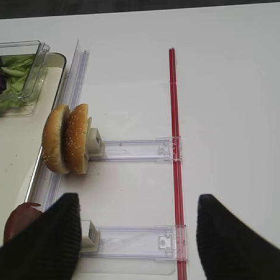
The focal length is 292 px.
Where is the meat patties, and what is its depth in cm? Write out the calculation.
Position in the image: (20, 219)
Opposite edges: (3, 231), (38, 203)
Span in the image = sqrt((38 - 3)^2 + (231 - 203)^2) = 45 px
True span: about 4.7 cm
Distance = focal length * true span / span in the image = 292 * 4.7 / 45 = 30.5 cm
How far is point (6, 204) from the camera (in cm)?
38.1
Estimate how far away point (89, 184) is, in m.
0.390
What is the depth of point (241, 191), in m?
0.365
